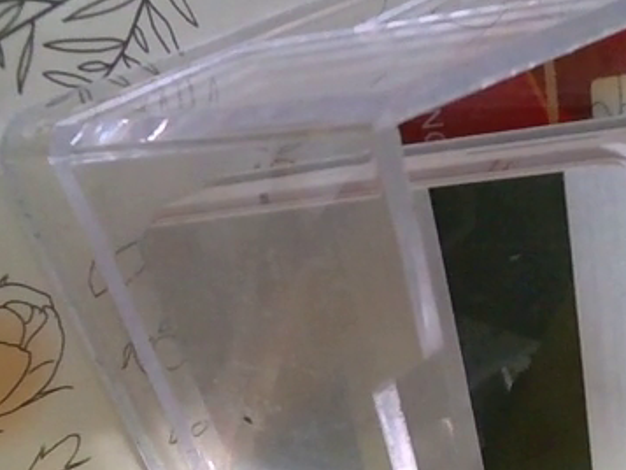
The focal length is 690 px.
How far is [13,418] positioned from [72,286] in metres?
0.018

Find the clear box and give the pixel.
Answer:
(284, 313)

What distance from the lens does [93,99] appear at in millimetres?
84

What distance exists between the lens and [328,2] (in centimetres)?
10.2

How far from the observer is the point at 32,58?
0.080 m

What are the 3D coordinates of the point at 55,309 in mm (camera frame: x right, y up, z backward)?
(-32, -9, -85)

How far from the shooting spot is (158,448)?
97 mm

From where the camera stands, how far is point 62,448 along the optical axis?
8.9 centimetres

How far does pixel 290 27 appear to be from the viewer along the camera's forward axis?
99 mm

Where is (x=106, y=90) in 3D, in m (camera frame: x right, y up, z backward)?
(-0.025, 0.017, -0.085)

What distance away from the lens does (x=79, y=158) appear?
83mm

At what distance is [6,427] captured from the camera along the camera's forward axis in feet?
0.275

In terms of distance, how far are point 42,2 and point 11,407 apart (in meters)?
0.048
